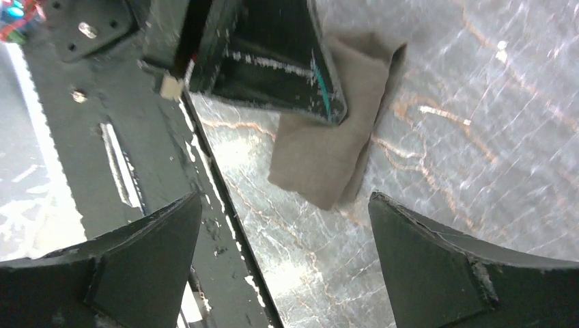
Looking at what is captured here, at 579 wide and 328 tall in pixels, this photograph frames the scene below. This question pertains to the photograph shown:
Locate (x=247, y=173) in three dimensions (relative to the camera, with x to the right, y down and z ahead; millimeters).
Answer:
(-30, 6, 216)

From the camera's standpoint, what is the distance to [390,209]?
12.0 centimetres

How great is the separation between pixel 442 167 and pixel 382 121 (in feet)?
0.16

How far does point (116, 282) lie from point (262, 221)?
139 mm

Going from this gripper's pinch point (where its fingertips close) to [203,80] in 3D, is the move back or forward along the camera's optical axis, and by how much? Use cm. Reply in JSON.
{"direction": "back", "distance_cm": 2.4}

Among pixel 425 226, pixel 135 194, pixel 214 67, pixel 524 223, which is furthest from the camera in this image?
pixel 135 194

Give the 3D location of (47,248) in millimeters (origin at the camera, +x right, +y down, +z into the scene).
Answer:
(-193, 67, 234)

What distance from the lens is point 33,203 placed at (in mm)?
239

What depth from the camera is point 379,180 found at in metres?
0.20

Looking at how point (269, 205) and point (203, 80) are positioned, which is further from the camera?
point (269, 205)

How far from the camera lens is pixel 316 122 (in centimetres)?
18.1

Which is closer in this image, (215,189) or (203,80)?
(203,80)

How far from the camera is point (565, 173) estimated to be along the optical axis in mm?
184

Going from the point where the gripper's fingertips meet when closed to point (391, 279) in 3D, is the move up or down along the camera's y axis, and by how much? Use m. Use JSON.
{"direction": "down", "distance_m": 0.029}

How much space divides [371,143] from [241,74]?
0.348ft

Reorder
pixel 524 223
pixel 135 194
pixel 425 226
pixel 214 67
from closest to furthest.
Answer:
pixel 425 226, pixel 214 67, pixel 524 223, pixel 135 194

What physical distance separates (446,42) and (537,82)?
0.06m

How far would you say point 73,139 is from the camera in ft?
0.78

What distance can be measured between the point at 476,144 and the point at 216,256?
195 mm

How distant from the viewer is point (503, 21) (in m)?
0.20

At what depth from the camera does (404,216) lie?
0.11 meters

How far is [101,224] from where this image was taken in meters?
0.23

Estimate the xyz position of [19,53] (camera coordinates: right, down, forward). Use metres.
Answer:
(-0.230, -0.095, 0.251)

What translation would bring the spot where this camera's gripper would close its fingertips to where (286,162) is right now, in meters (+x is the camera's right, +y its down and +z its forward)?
(0.001, -0.019, 0.043)

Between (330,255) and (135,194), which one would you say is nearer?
(330,255)

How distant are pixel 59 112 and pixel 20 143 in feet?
0.14

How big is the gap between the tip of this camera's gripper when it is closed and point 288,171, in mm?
44
